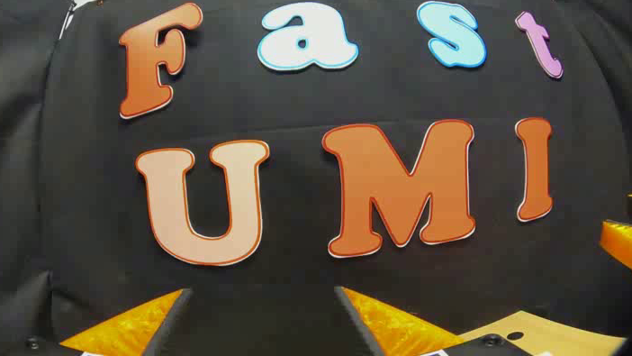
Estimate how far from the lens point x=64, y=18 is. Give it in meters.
0.581 m
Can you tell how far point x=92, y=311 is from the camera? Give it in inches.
21.0 in
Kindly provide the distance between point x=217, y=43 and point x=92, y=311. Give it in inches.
35.5 in
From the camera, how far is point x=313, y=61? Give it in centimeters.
64.8 cm
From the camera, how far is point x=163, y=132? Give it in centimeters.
60.1 cm
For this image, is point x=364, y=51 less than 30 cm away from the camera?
No
